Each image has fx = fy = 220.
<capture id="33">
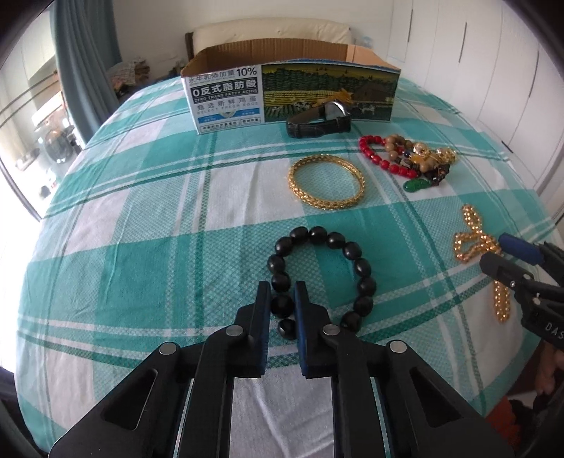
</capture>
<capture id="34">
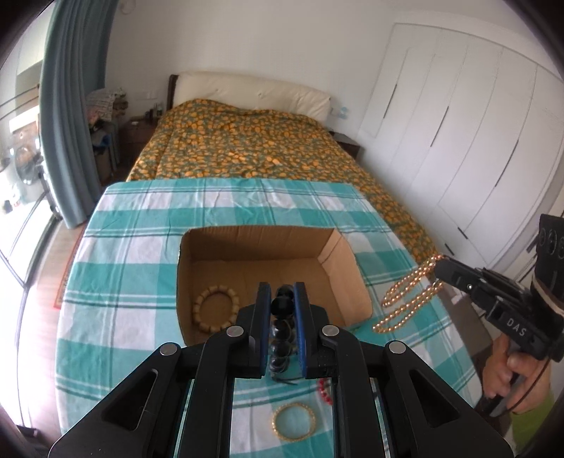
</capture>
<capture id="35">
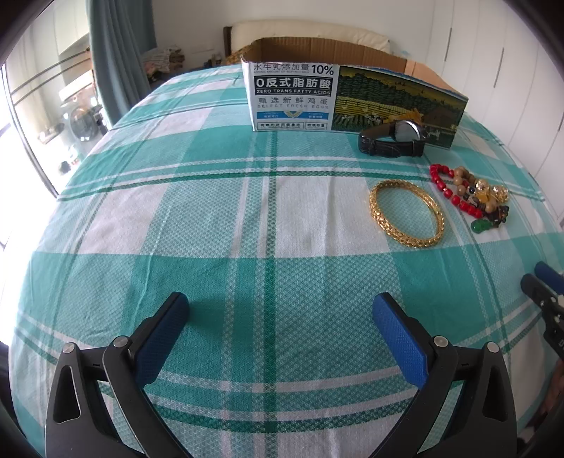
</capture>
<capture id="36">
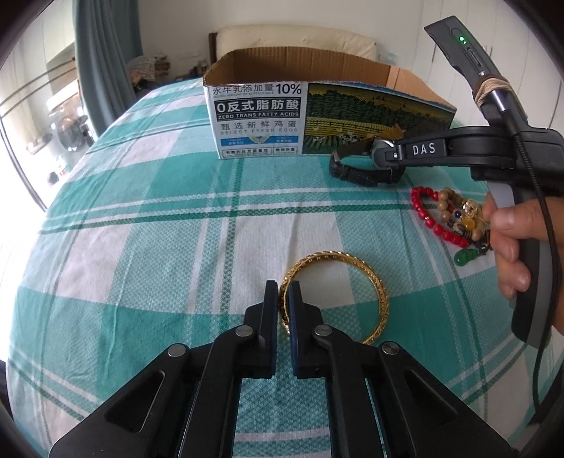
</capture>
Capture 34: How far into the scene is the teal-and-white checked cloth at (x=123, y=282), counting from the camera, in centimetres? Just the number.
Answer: 32.8
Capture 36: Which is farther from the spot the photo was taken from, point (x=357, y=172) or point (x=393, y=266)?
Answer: point (x=357, y=172)
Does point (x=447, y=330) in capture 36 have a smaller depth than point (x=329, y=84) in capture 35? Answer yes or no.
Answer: yes
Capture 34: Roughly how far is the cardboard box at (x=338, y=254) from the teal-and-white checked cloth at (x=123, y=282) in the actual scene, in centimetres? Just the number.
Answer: 43.0
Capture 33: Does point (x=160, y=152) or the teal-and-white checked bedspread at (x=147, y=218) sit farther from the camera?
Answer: point (x=160, y=152)
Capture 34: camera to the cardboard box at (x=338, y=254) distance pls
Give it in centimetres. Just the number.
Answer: 42.8
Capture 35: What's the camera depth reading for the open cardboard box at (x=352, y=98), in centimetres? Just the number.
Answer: 18.6
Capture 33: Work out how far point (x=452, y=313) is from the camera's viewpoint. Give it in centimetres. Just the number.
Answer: 11.0
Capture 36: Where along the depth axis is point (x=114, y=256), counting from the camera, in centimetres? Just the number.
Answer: 13.8
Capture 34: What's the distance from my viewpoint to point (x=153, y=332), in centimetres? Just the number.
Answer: 28.5
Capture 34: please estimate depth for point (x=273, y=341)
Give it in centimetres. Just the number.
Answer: 11.2
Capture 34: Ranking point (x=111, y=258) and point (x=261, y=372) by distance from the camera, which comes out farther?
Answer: point (x=111, y=258)
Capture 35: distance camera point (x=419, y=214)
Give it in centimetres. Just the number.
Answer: 15.0
